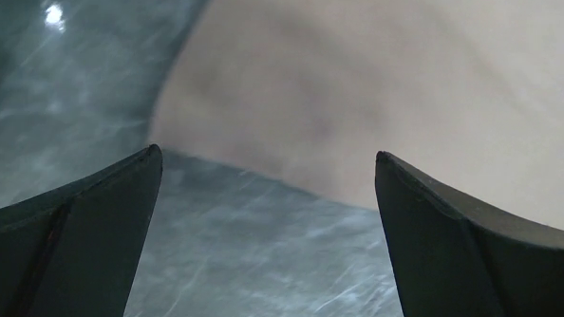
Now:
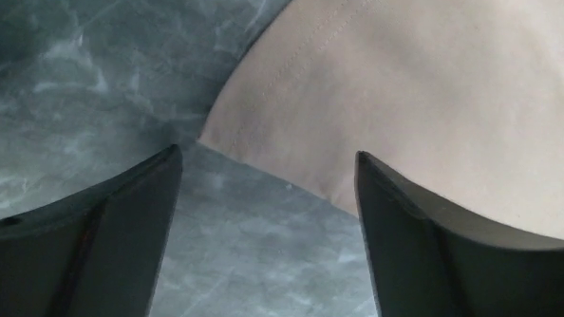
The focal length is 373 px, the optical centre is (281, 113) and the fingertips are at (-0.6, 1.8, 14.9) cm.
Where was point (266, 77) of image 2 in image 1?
[198, 77]
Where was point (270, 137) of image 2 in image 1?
[215, 129]
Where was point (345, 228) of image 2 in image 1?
[304, 204]
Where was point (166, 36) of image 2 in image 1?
[103, 55]
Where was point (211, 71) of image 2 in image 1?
[148, 80]
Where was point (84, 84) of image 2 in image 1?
[41, 107]
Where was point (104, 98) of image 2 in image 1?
[59, 117]
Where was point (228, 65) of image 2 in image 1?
[161, 72]
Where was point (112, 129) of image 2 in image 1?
[71, 143]
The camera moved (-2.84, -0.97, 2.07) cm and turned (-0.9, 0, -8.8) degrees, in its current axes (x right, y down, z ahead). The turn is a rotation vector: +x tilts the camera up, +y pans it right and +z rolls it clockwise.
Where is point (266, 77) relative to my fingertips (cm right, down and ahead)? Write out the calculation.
Same point in image 1: (198, 77)
Lens distortion: small
Without the rotation = (198, 77) rotated by (0.9, 0, 8.8) degrees = (205, 59)
Parallax in x = 205 - 266 = -61 px
Pixels from centre = 205 - 281 = -76 px
Depth = (focal length * move right - pixels from centre * move ahead) / parallax = (373 * (-2.84) - (-76) * 2.07) / (-61) = (-1059.32 - (-157.32)) / (-61) = -902 / (-61) = 14.8 cm
Right of the camera = (x - centre x) * depth / focal length = (266 - 281) * 14.8 / 373 = -0.6 cm
Down from the camera = (y - centre y) * depth / focal length = (77 - 113) * 14.8 / 373 = -1.4 cm
Offset = (right, down, depth) - fingertips = (-0.6, -1.4, 14.8) - (-0.6, 1.8, 14.9) = (0.0, -3.2, -0.1) cm
Between the fingers? no
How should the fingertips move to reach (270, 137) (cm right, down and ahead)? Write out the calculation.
Same point in image 1: (215, 129)
Lens distortion: small
Without the rotation = (215, 129) rotated by (0.9, 0, 8.8) degrees = (214, 113)
Parallax in x = 214 - 270 = -56 px
Pixels from centre = 214 - 281 = -67 px
Depth = (focal length * move right - pixels from centre * move ahead) / parallax = (373 * (-2.84) - (-67) * 2.07) / (-56) = (-1059.32 - (-138.69)) / (-56) = -920.63 / (-56) = 16.4 cm
Right of the camera = (x - centre x) * depth / focal length = (270 - 281) * 16.4 / 373 = -0.5 cm
Down from the camera = (y - centre y) * depth / focal length = (137 - 113) * 16.4 / 373 = 1.1 cm
Offset = (right, down, depth) - fingertips = (-0.5, 1.1, 16.4) - (-0.6, 1.8, 14.9) = (0.1, -0.7, 1.5) cm
Between the fingers? maybe
